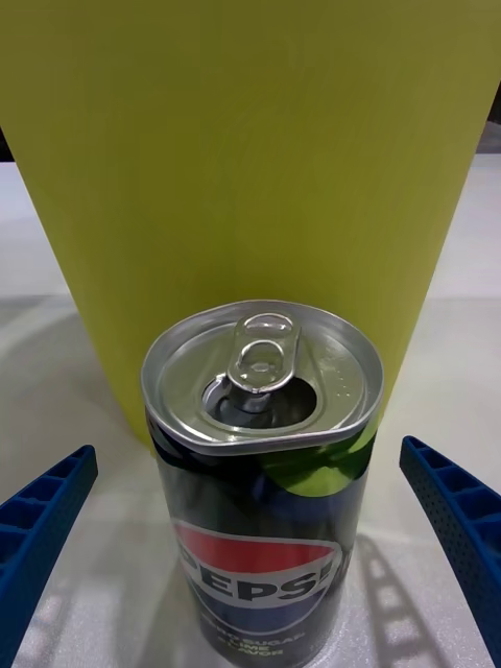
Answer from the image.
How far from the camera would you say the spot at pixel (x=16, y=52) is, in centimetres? 9.7 cm.
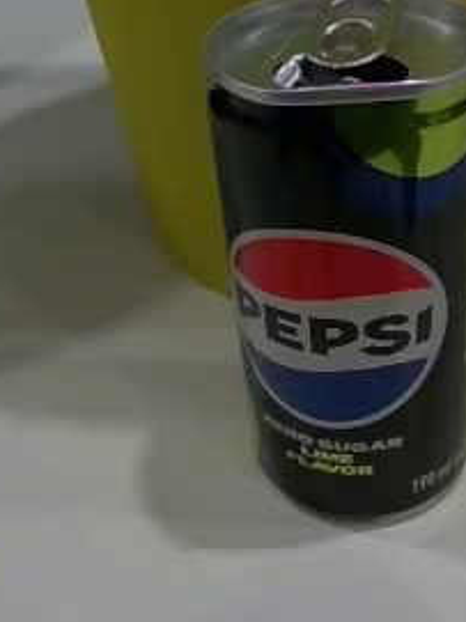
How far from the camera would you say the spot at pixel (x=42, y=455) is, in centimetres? 22.8 cm.
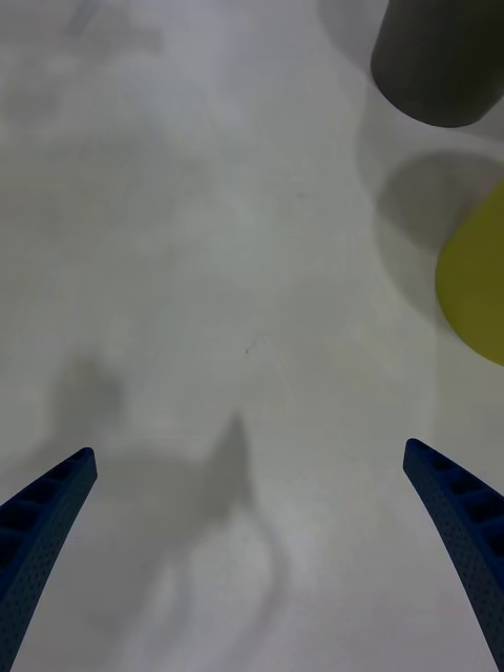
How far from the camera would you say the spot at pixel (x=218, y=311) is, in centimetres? 34.9 cm.
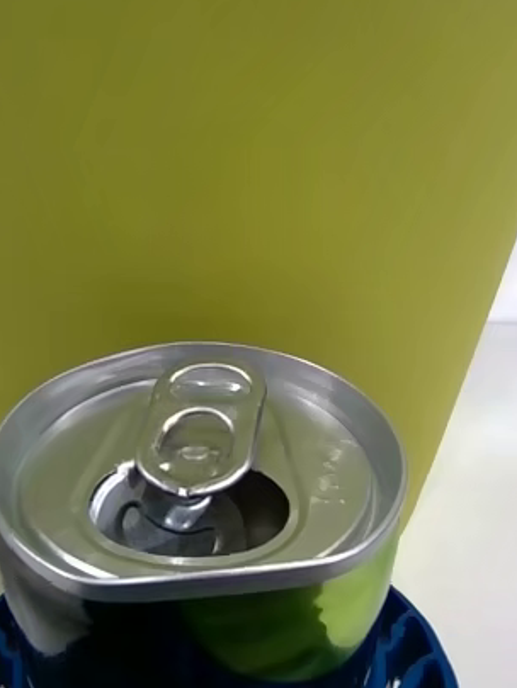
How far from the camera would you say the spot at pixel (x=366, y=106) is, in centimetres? 10.7 cm.
